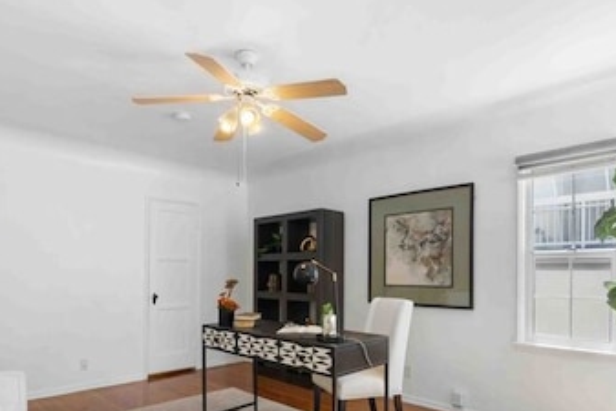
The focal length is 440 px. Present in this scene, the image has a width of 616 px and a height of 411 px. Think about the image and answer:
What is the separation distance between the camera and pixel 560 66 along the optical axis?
9.17ft

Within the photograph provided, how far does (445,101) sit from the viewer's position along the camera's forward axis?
3302 millimetres

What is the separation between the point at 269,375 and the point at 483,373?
2277 millimetres

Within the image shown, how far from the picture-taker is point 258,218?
5.28 meters

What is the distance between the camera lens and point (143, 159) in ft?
15.7

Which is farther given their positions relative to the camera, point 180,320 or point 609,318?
point 180,320

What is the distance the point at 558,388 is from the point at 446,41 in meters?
2.40

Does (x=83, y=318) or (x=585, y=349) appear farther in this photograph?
(x=83, y=318)

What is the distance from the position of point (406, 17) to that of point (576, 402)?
267cm

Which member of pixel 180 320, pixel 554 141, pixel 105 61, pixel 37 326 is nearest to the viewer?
pixel 105 61

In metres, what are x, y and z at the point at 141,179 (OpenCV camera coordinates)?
(-1.84, -0.23, 4.95)

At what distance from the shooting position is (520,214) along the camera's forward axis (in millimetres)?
3345

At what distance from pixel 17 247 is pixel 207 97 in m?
2.79

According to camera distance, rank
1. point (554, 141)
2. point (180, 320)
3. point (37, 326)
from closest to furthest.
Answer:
1. point (554, 141)
2. point (37, 326)
3. point (180, 320)

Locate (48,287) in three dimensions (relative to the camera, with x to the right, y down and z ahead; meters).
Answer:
(-2.50, 0.82, 4.13)

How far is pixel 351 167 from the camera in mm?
4592

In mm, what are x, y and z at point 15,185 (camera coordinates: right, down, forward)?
(-2667, -141, 4069)

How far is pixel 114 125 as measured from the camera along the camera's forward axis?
12.5 ft

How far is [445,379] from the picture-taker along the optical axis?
140 inches

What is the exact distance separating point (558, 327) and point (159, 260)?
13.1 ft

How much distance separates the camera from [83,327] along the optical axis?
4279mm

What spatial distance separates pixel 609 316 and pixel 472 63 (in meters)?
1.88

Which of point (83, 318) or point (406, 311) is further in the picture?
point (83, 318)
